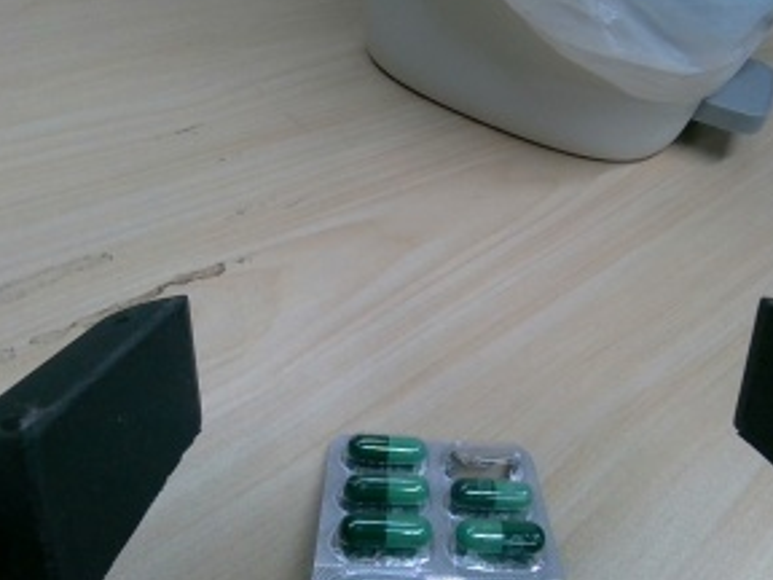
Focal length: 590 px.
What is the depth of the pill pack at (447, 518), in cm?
14.9
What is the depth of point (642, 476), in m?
0.172
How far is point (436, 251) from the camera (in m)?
0.223
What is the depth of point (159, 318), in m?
0.083
